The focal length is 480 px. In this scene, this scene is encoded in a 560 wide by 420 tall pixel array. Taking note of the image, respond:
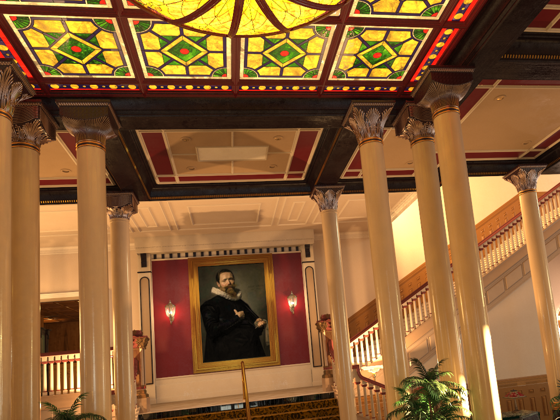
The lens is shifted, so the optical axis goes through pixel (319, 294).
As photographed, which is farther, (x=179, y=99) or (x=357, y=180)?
(x=357, y=180)

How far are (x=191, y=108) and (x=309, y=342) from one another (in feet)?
29.1

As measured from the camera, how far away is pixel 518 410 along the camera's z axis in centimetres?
918

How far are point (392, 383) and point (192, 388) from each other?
8.69 metres

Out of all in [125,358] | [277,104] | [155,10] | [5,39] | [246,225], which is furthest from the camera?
[246,225]

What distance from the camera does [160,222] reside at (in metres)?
12.7

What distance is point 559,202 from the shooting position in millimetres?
12717

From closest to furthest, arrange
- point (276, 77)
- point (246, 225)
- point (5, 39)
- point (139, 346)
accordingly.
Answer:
point (5, 39)
point (276, 77)
point (139, 346)
point (246, 225)

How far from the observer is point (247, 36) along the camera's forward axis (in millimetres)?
5608

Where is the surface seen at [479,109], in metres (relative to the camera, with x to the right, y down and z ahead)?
(2.74, -3.18, 8.15)

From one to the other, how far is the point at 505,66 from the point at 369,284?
31.0 ft

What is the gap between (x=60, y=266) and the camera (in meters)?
13.9

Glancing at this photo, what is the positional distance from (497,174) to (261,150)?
534cm

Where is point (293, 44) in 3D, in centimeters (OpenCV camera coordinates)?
(-34, -315, 598)

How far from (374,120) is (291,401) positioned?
6.13 m

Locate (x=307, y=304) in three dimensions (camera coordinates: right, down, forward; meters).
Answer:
(-0.32, 0.30, 14.64)

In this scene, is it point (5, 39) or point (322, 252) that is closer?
point (5, 39)

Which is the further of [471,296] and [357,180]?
[357,180]

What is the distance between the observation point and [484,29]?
5.84m

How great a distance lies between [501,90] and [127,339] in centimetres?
783

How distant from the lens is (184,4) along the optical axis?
4.58m

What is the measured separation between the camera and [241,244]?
14.3 m

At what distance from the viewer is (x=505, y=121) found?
342 inches
